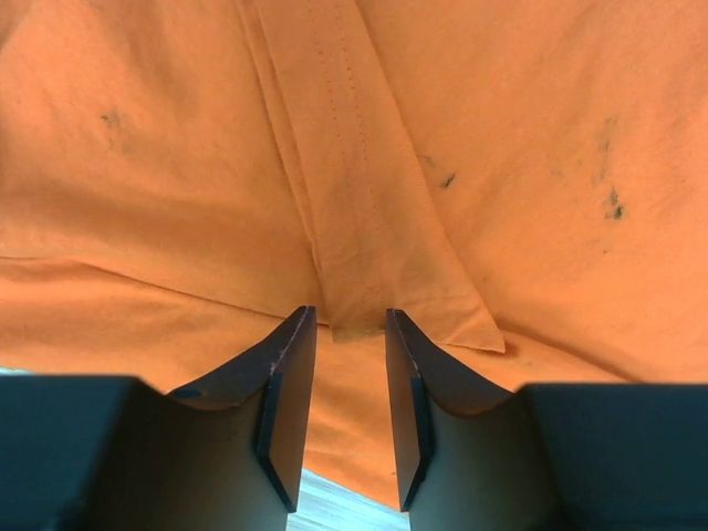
Q: Find the distance between the spot at (x=106, y=194) and the camera.
Options: 135 mm | 96 mm | 191 mm
A: 135 mm
Q: Check which of the spot at (x=291, y=249) and the spot at (x=596, y=311) is farther from the camera.
Options: the spot at (x=291, y=249) | the spot at (x=596, y=311)
A: the spot at (x=596, y=311)
Q: The spot at (x=23, y=482) or the spot at (x=298, y=20), which one's closer?
Options: the spot at (x=23, y=482) | the spot at (x=298, y=20)
A: the spot at (x=23, y=482)
Q: I need the actual distance from the spot at (x=106, y=194) to the spot at (x=643, y=451), not the on-screen one.
Options: 74 mm | 148 mm
A: 148 mm
